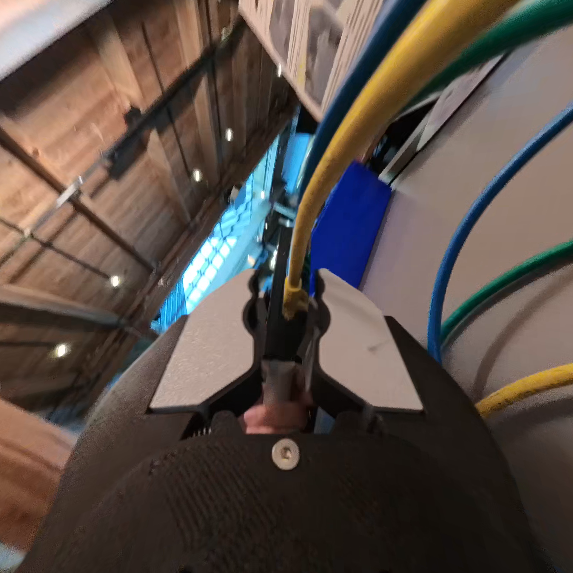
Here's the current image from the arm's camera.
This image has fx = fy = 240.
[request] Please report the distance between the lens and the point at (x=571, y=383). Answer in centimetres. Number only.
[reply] 8.2
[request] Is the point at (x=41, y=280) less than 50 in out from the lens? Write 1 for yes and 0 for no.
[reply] 0
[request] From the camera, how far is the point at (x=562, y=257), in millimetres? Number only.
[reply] 114
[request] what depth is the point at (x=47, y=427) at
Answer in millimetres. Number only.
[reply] 706
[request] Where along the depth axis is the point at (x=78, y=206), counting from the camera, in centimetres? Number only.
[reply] 296.1
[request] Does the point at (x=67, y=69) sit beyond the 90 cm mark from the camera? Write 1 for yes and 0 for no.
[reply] 1
